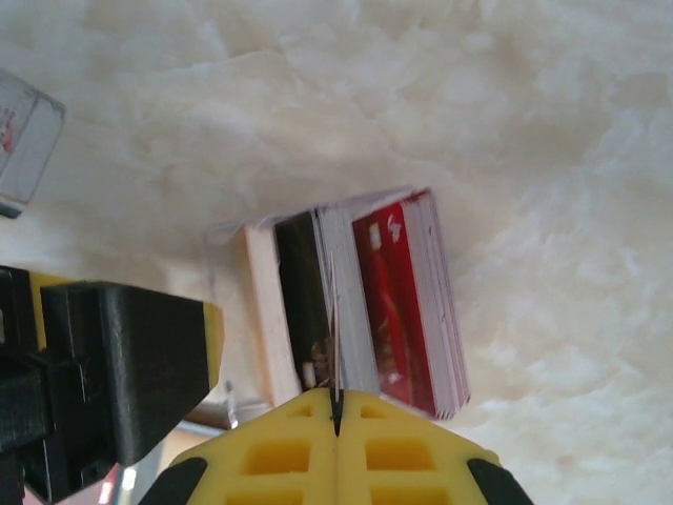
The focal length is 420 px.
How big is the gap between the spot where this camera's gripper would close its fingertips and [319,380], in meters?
0.089

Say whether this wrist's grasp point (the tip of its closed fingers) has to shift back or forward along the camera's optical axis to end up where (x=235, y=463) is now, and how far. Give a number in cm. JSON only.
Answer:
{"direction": "back", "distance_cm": 3.1}

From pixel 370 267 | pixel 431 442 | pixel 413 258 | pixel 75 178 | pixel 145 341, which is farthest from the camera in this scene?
pixel 75 178

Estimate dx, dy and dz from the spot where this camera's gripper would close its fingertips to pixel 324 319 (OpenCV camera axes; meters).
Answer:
(-0.006, -0.009, 0.079)

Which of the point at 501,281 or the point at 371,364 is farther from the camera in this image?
the point at 501,281

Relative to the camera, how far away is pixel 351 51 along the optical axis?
9.73 inches

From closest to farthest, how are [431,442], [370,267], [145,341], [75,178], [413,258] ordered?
[431,442], [145,341], [413,258], [370,267], [75,178]

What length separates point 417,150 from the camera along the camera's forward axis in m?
0.246

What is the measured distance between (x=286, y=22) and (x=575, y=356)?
263mm

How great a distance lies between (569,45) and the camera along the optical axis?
0.821ft

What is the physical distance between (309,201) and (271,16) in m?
0.115

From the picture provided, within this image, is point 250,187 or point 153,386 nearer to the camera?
point 153,386

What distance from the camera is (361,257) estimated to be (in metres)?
0.188

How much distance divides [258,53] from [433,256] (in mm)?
170

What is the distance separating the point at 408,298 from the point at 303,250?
0.161 feet

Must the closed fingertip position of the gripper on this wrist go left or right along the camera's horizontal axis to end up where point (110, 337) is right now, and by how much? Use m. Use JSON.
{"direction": "left", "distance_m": 0.071}

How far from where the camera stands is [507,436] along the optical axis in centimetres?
24.0

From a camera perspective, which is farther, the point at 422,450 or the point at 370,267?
the point at 370,267

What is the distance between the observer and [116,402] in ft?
0.426

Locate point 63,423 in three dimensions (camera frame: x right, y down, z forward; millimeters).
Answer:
(-80, 49, 120)

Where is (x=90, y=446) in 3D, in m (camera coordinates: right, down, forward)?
(-0.077, 0.059, 0.128)

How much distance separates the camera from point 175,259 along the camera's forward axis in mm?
240

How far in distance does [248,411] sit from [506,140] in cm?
22.1

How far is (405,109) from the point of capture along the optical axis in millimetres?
247

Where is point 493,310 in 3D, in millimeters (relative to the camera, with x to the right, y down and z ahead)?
(92, 32, 243)

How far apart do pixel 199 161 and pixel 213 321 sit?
0.120 meters

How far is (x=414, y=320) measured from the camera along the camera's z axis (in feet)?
0.538
